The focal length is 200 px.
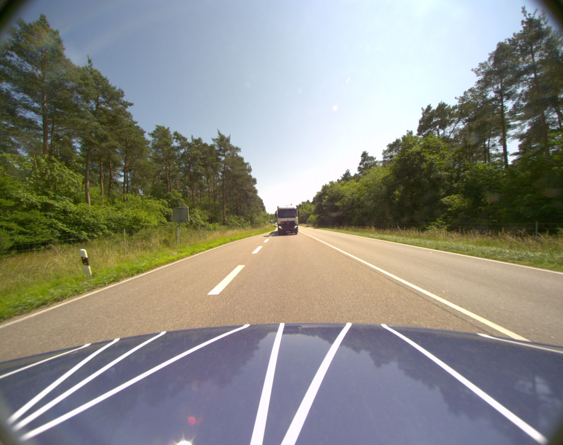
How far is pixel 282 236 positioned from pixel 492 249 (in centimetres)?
1695

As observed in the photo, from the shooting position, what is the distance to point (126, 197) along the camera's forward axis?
2351cm

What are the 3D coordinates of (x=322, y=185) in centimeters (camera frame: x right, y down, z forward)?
(1202, -1165, 5959)

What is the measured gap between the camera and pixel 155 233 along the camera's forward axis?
14.6 m

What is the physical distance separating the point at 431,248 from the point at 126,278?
12.8 meters

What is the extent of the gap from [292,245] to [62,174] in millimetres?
20341

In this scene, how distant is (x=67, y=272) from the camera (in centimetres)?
659

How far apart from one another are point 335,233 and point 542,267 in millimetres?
17707

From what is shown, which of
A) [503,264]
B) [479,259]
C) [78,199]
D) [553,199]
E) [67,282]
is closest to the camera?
[67,282]

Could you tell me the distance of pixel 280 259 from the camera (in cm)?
886

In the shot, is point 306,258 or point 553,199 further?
point 553,199

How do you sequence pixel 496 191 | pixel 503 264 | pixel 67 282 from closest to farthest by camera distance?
1. pixel 67 282
2. pixel 503 264
3. pixel 496 191

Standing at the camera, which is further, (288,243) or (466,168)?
(466,168)

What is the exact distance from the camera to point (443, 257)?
792cm

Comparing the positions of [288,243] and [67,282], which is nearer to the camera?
[67,282]

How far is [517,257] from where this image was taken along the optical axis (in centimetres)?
656

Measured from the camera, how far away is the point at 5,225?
12.3 m

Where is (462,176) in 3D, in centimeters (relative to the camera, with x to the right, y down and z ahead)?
(2054, -545, 2262)

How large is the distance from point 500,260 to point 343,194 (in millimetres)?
32364

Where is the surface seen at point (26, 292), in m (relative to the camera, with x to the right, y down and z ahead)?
(-6.98, 1.85, 5.39)

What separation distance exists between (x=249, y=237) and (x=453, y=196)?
21.4 m

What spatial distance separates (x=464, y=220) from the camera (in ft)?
58.9

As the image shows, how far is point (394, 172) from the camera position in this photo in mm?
26326
